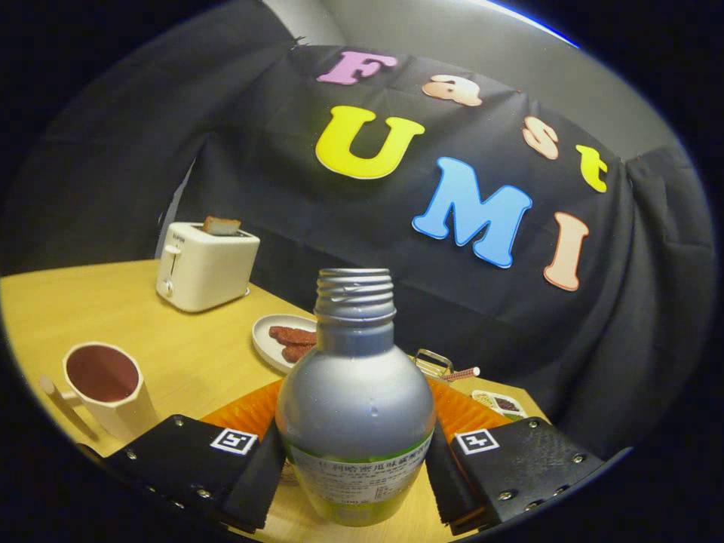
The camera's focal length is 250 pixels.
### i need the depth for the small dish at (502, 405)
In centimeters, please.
42.0 cm

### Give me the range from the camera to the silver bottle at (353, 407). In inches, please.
2.8 in

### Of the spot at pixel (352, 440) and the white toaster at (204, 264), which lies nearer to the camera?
The spot at pixel (352, 440)

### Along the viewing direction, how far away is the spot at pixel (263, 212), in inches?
28.2 in

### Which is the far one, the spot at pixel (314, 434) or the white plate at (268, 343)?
The white plate at (268, 343)

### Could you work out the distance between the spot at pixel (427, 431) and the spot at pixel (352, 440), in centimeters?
3.2 cm

